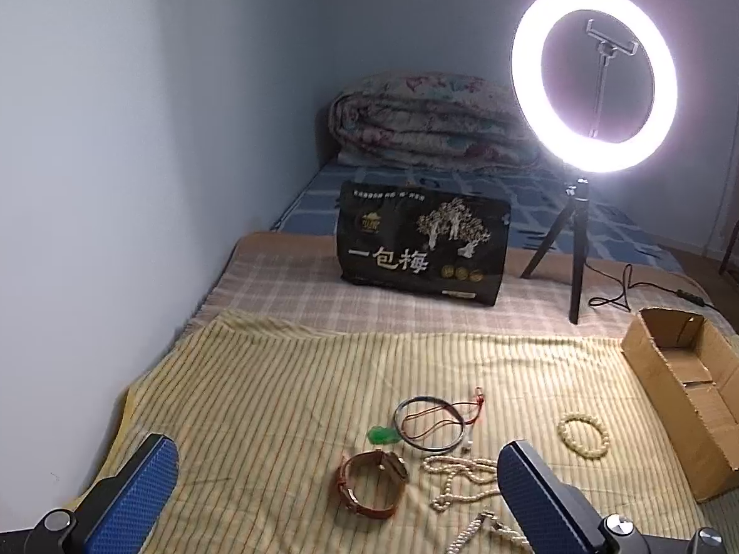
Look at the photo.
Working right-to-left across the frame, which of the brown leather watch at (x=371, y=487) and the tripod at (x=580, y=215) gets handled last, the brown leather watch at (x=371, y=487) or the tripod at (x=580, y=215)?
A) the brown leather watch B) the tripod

A

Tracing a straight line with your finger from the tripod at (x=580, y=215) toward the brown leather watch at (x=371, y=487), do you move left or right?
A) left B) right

A

